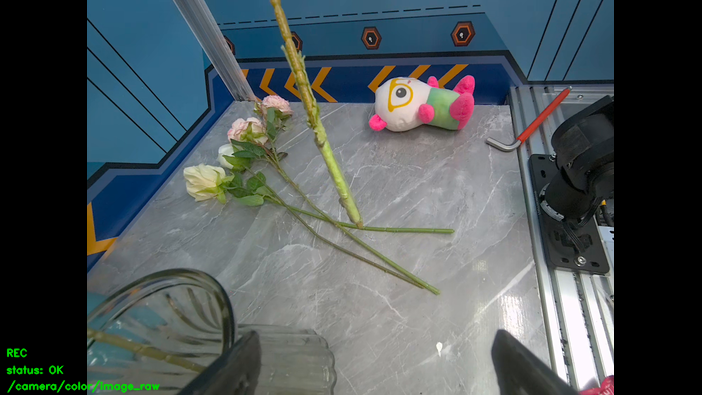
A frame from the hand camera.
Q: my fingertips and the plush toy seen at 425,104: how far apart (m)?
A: 0.432 m
